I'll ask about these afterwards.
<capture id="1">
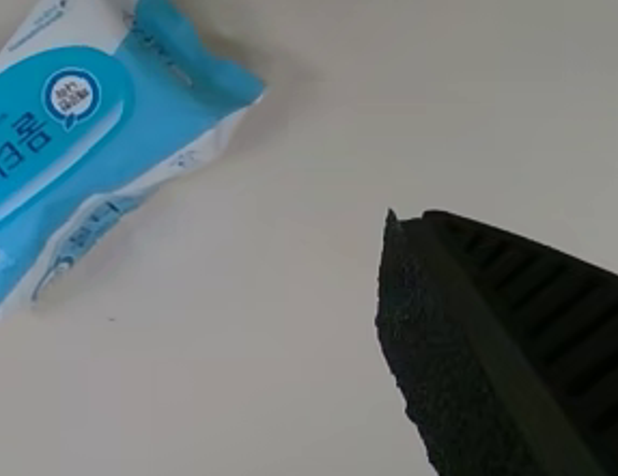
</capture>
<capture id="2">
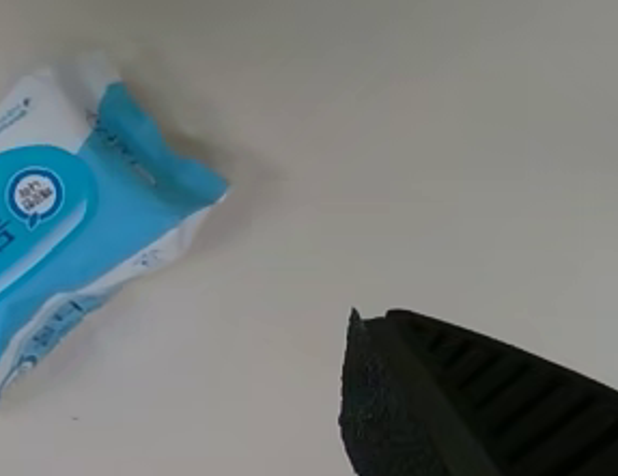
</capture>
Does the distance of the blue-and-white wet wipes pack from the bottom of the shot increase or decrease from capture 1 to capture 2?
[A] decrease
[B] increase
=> A
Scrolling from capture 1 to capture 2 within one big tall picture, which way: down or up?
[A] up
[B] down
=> A
